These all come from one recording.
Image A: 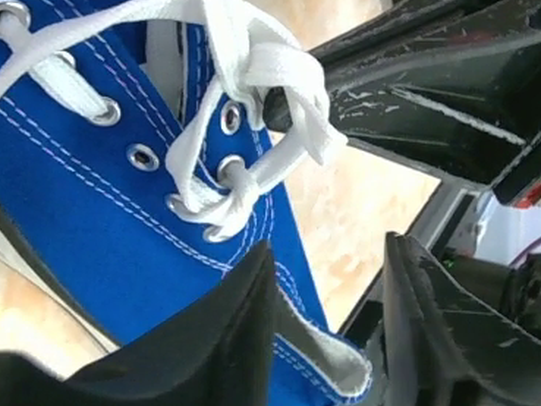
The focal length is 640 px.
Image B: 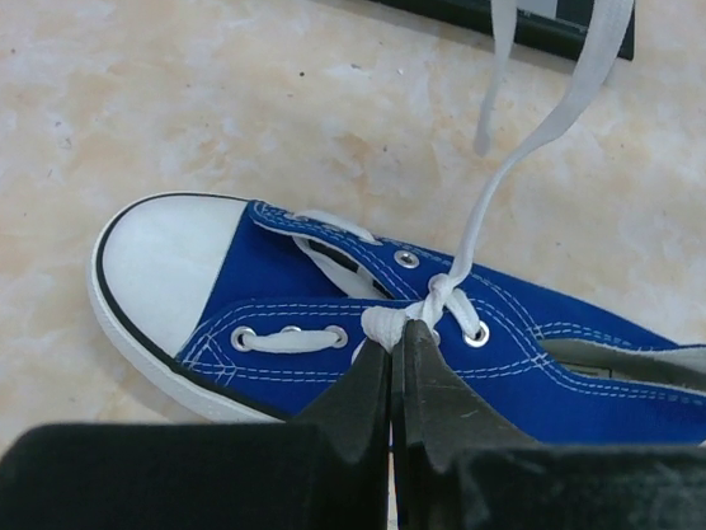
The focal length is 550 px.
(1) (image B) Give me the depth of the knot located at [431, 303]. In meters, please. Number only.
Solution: 0.18
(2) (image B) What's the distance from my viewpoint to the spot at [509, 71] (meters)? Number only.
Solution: 0.33
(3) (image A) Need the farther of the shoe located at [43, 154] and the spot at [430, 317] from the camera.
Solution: shoe located at [43, 154]
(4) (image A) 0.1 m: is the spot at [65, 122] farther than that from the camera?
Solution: Yes.
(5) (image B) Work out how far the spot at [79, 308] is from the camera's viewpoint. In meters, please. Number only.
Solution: 0.25
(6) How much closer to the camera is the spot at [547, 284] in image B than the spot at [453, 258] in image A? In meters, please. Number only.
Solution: 0.26
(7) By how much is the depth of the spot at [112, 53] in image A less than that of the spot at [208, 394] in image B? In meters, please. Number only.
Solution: 0.05
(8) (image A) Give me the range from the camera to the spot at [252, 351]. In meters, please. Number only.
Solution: 0.11
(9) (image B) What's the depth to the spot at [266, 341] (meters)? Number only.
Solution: 0.20
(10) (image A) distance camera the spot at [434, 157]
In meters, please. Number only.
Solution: 0.20
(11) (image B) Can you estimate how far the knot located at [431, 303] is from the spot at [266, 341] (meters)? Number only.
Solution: 0.06
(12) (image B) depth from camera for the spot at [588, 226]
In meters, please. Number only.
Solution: 0.29
